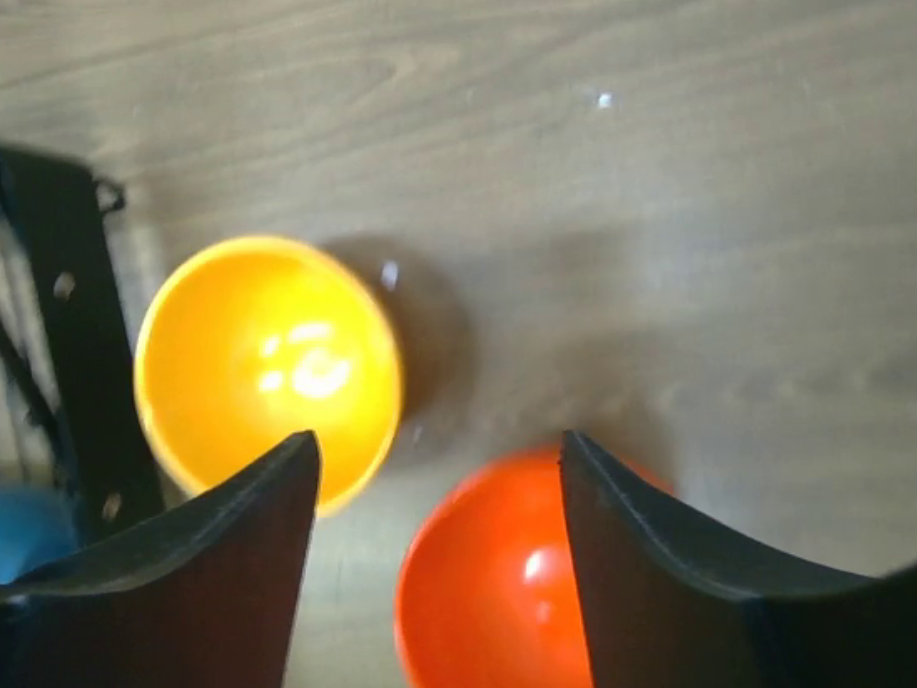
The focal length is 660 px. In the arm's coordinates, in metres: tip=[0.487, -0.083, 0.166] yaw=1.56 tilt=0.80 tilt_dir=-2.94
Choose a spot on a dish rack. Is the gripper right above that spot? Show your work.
Dish rack: pixel (19, 366)
Going straight down, the gripper lands at: (518, 375)
Gap right in the picture ~ -0.183 m
Gap up in the picture ~ 0.010 m
Picture right, in the arm's axes = (cos(yaw), sin(yaw)) = (cos(1.56), sin(1.56)) = (0.011, 1.000)
Picture up, in the arm's axes = (-sin(yaw), cos(yaw)) = (-1.000, 0.011)
Move = gap right * picture right + gap up * picture up = -0.183 * (0.011, 1.000) + 0.010 * (-1.000, 0.011) = (-0.012, -0.183) m
Goal = tip + move = (0.487, -0.083) + (-0.012, -0.183) = (0.475, -0.266) m
Length of the move = sqrt((-0.012)**2 + (-0.183)**2) = 0.183 m
Lined up (within 0.02 m)? 0.183 >= 0.02, so no
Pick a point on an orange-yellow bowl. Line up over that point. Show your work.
Orange-yellow bowl: pixel (264, 344)
Going straight down, the gripper lands at: (518, 375)
Gap right in the picture ~ -0.110 m
Gap up in the picture ~ 0.015 m
Picture right, in the arm's axes = (cos(yaw), sin(yaw)) = (cos(1.56), sin(1.56)) = (0.011, 1.000)
Picture up, in the arm's axes = (-sin(yaw), cos(yaw)) = (-1.000, 0.011)
Move = gap right * picture right + gap up * picture up = -0.110 * (0.011, 1.000) + 0.015 * (-1.000, 0.011) = (-0.016, -0.110) m
Goal = tip + move = (0.487, -0.083) + (-0.016, -0.110) = (0.471, -0.193) m
Length of the move = sqrt((-0.016)**2 + (-0.110)**2) = 0.111 m
Lined up before moving (within 0.02 m)? 0.111 >= 0.02, so no
